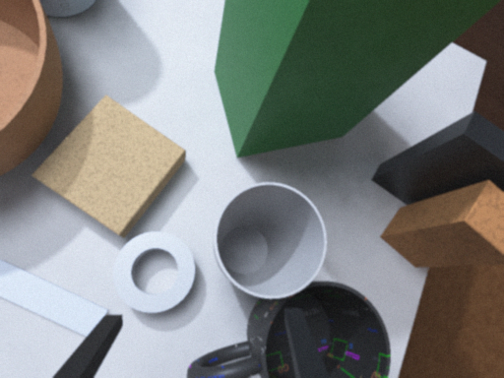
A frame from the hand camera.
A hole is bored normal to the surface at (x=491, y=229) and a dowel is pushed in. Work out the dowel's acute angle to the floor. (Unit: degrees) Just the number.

90

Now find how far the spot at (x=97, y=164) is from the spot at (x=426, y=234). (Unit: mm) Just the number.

239

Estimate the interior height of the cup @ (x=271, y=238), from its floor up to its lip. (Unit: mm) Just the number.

91

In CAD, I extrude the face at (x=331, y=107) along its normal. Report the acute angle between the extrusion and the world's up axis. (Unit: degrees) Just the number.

90

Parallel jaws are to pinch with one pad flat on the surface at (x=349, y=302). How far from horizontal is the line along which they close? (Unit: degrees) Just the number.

2

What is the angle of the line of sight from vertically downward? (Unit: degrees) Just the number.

17

